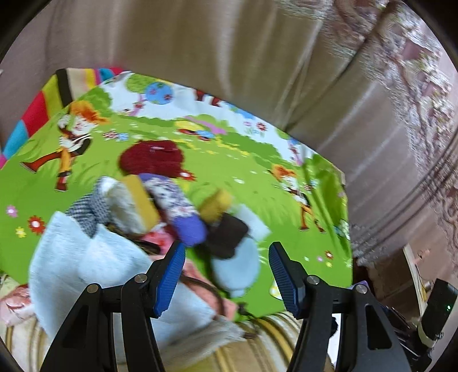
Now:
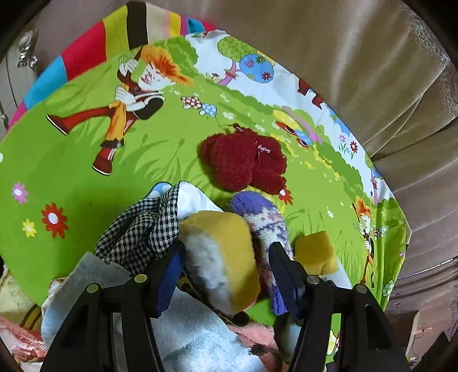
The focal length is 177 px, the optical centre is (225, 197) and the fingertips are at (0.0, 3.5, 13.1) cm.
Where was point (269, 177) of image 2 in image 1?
[168, 166]
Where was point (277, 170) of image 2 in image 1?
[173, 159]
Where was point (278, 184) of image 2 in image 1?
[177, 169]
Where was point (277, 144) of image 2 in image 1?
[172, 143]
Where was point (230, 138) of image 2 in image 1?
[130, 148]
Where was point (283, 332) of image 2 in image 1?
[211, 271]
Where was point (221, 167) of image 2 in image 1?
[128, 167]
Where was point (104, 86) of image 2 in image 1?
[52, 138]
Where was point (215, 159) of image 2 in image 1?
[124, 164]
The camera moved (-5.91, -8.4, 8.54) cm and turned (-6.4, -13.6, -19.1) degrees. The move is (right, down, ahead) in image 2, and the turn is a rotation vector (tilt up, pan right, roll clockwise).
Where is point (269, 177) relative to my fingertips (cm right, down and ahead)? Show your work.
In image 1: (168, 166)
Lens distortion: too large to triangulate
Estimated depth ~ 22.1 cm
Right of the camera ~ 5.7 cm
Down from the camera ~ -2.5 cm
Offset = (right, down, depth) - fingertips = (5.7, -2.5, 22.1) - (0.0, 3.5, 13.1) = (5.7, -6.0, 9.0) cm
Would closing now pinch that exact spot? no
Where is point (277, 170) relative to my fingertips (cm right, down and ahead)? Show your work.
In image 1: (173, 159)
Lens distortion: too large to triangulate
Estimated depth ~ 22.9 cm
Right of the camera ~ 7.0 cm
Down from the camera ~ -3.7 cm
Offset = (right, down, depth) - fingertips = (7.0, -3.7, 22.9) - (0.0, 3.5, 13.1) = (7.0, -7.2, 9.8) cm
Would closing now pinch that exact spot? no
